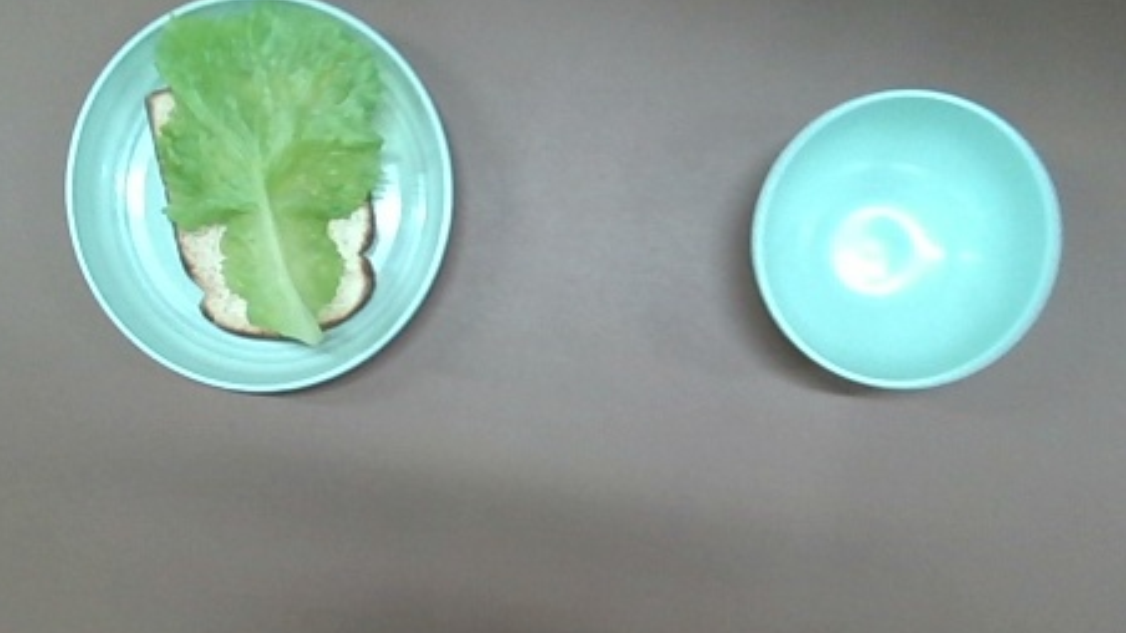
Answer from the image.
**Question:** Would pulling the pale green bowl at column 908, row 213 to the left bring it closer to the centre of the photo?
Options: yes | no
**Answer:** yes

**Question:** A hand reaching in from which edge of the photo is more likely to knock the green plate at column 123, row 237, right or left?
Options: right | left
**Answer:** left

